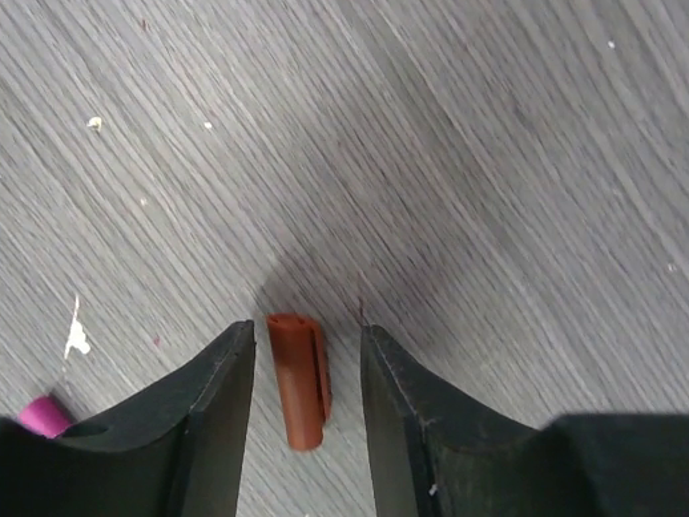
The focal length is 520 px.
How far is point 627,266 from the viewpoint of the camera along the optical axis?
0.14 metres

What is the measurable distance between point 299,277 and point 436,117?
5.7cm

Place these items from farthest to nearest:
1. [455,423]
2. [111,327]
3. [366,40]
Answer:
[111,327]
[366,40]
[455,423]

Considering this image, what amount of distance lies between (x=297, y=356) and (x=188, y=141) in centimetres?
6.8

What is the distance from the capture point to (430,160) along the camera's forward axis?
13.9cm

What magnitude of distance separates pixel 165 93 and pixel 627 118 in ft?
0.39

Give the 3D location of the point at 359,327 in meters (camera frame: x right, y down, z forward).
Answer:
(0.004, 0.020, 0.153)

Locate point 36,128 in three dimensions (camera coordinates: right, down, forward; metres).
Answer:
(-0.091, -0.039, 0.149)

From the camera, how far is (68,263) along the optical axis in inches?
6.24

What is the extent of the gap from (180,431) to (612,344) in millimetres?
122

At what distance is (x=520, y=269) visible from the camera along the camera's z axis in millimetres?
144

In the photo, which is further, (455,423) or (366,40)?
(366,40)

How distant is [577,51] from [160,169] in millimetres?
113

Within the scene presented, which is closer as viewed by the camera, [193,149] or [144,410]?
[144,410]

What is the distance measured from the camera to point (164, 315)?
159 mm

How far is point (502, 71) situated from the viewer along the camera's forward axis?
0.13 m

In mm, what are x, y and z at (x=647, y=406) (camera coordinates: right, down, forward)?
(84, 41, 149)

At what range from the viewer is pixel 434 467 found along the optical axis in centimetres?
6.3

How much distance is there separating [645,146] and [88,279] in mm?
160

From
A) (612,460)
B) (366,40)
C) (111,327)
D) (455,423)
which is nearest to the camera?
(612,460)

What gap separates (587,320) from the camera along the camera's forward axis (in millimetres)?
145

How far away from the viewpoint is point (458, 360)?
152mm

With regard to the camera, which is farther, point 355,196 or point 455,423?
point 355,196
